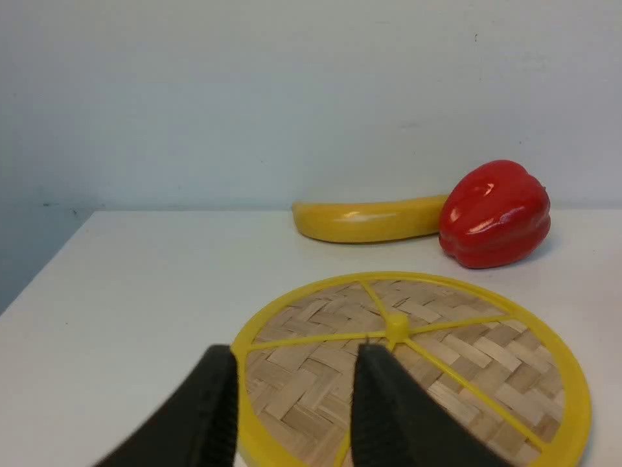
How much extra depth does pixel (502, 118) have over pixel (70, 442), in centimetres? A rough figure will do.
It's 20 cm deeper.
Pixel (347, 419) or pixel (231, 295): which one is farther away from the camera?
Farther: pixel (231, 295)
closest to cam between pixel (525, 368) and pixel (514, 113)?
I'd say pixel (525, 368).
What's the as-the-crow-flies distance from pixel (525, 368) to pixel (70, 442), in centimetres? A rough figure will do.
28 cm
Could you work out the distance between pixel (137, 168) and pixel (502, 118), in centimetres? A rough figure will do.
I get 36 cm.
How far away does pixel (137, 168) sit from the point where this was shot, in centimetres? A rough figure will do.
Close to 60 cm.
